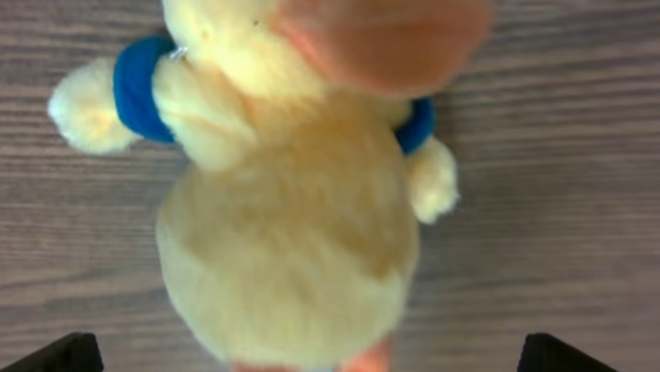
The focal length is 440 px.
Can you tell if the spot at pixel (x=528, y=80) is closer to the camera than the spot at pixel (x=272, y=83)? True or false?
false
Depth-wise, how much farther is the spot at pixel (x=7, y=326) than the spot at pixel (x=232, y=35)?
About 0.113 m.
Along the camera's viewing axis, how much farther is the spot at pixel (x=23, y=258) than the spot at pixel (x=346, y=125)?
The spot at pixel (x=23, y=258) is farther by 0.081 m.
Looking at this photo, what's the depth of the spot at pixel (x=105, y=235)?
That's 0.163 m.
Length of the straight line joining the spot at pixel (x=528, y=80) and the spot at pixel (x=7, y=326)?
0.235 m or so.
